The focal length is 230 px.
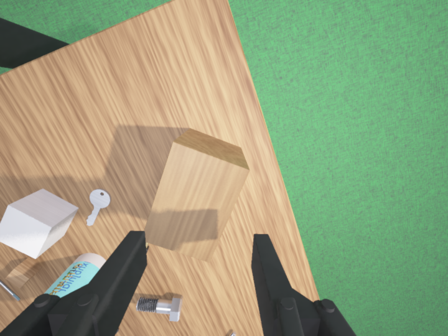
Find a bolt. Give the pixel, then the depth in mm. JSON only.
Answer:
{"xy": [162, 306], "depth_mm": 273}

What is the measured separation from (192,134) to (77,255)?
0.213 m

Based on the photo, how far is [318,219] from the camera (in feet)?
3.426

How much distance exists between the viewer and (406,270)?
3.687 ft

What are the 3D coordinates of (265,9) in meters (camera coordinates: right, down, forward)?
(0.151, -0.568, 0.810)

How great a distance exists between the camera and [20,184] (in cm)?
24.8

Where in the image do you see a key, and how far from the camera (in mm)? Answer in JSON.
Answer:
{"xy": [98, 203], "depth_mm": 251}

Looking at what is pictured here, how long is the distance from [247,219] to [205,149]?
0.411 ft

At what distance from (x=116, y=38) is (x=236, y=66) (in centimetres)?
11.3

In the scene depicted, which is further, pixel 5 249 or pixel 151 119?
pixel 5 249

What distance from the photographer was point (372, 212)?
40.75 inches

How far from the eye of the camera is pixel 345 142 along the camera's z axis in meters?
0.945

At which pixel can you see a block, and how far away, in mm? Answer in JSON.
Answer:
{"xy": [196, 194], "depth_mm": 162}

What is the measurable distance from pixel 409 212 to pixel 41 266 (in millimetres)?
1315

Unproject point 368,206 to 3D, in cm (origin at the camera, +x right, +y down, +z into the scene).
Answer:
(65.8, 17.7, 102.7)

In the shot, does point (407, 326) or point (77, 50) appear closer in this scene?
point (77, 50)

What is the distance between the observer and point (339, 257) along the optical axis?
1102mm

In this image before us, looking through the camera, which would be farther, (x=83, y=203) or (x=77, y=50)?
(x=83, y=203)

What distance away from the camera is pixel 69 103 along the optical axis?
0.224 metres

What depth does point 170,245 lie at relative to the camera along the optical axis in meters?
0.174
